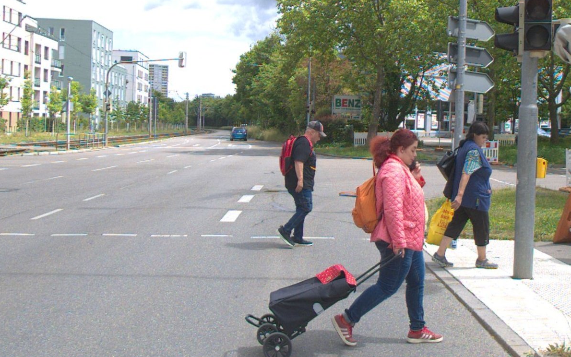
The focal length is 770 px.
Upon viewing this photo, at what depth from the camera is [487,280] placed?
7774mm

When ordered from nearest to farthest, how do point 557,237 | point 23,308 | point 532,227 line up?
point 23,308 < point 557,237 < point 532,227

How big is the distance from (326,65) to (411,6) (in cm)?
1255

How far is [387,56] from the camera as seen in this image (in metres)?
46.2

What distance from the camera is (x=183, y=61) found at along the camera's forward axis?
52.7m

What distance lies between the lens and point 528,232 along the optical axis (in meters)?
11.2

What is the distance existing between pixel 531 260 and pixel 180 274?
4.06 meters

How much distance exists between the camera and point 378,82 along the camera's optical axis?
46408 millimetres

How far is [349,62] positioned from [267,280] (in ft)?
153

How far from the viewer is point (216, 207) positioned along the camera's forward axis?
14.5m

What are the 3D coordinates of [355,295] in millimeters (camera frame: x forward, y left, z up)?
(5555, -498, -789)

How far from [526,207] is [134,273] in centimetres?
870

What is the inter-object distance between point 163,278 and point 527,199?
9839 mm

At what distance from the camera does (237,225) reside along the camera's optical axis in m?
12.1

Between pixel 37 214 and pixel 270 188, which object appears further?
pixel 270 188

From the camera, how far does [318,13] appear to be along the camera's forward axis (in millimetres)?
41512

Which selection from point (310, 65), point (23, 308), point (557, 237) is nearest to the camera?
point (23, 308)

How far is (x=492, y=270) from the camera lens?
8.33 m

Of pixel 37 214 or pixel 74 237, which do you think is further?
pixel 37 214

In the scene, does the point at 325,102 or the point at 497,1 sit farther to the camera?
the point at 325,102

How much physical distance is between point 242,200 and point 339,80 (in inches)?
1731

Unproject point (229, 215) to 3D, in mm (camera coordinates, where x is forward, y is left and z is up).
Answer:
(13445, 959, -600)

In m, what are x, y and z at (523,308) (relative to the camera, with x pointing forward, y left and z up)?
(6.53, -2.01, -1.05)
